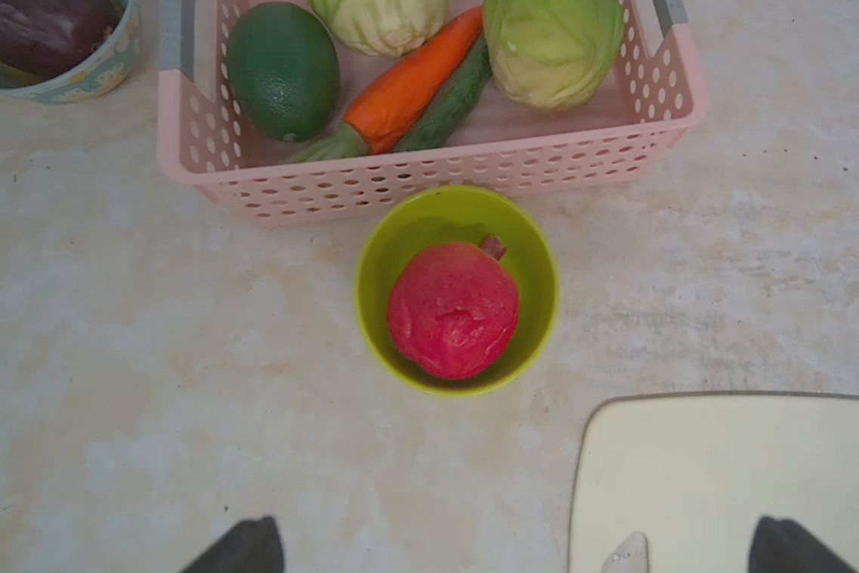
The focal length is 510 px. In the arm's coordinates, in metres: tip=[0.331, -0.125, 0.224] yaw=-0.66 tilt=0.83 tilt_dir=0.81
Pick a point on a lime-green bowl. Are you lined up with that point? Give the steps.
Lime-green bowl: at (446, 215)
Spot straight below the gripper: (459, 468)
Error right in the picture ≈ -0.012 m
Error up in the picture ≈ 0.133 m
Picture right, in the arm's axes = (cos(yaw), sin(yaw)) = (cos(-0.66), sin(-0.66)) = (0.790, -0.613)
Picture up, in the arm's axes = (-sin(yaw), cos(yaw)) = (0.613, 0.790)
Move = error right × picture right + error up × picture up = -0.012 × (0.790, -0.613) + 0.133 × (0.613, 0.790) = (0.072, 0.112) m
Target = tip + move = (0.331, -0.125) + (0.072, 0.112) = (0.403, -0.013) m
Distance to move = √(0.072² + 0.112²) = 0.133 m
Lined up (within 0.02 m)? 0.133 ≥ 0.02, so no
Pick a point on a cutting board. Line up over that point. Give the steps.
Cutting board: at (692, 467)
Spot straight below the gripper: (459, 468)
Error right in the picture ≈ 0.136 m
Error up in the picture ≈ 0.001 m
Picture right, in the arm's axes = (cos(yaw), sin(yaw)) = (cos(-0.66), sin(-0.66)) = (0.790, -0.613)
Picture up, in the arm's axes = (-sin(yaw), cos(yaw)) = (0.613, 0.790)
Move = error right × picture right + error up × picture up = 0.136 × (0.790, -0.613) + 0.001 × (0.613, 0.790) = (0.108, -0.083) m
Target = tip + move = (0.331, -0.125) + (0.108, -0.083) = (0.439, -0.208) m
Distance to move = √(0.108² + (-0.083)²) = 0.136 m
Lined up before the move (within 0.02 m)? 0.136 ≥ 0.02, so no
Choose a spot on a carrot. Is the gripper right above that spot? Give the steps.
Carrot: at (390, 104)
Spot straight below the gripper: (459, 468)
Error right in the picture ≈ -0.049 m
Error up in the picture ≈ 0.202 m
Picture right, in the arm's axes = (cos(yaw), sin(yaw)) = (cos(-0.66), sin(-0.66)) = (0.790, -0.613)
Picture up, in the arm's axes = (-sin(yaw), cos(yaw)) = (0.613, 0.790)
Move = error right × picture right + error up × picture up = -0.049 × (0.790, -0.613) + 0.202 × (0.613, 0.790) = (0.085, 0.190) m
Target = tip + move = (0.331, -0.125) + (0.085, 0.190) = (0.416, 0.065) m
Distance to move = √(0.085² + 0.190²) = 0.208 m
Lined up (within 0.02 m)? 0.208 ≥ 0.02, so no
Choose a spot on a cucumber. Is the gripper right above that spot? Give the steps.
Cucumber: at (461, 92)
Spot straight below the gripper: (459, 468)
Error right in the picture ≈ -0.004 m
Error up in the picture ≈ 0.221 m
Picture right, in the arm's axes = (cos(yaw), sin(yaw)) = (cos(-0.66), sin(-0.66)) = (0.790, -0.613)
Picture up, in the arm's axes = (-sin(yaw), cos(yaw)) = (0.613, 0.790)
Move = error right × picture right + error up × picture up = -0.004 × (0.790, -0.613) + 0.221 × (0.613, 0.790) = (0.132, 0.177) m
Target = tip + move = (0.331, -0.125) + (0.132, 0.177) = (0.463, 0.052) m
Distance to move = √(0.132² + 0.177²) = 0.221 m
Lined up (within 0.02 m)? 0.221 ≥ 0.02, so no
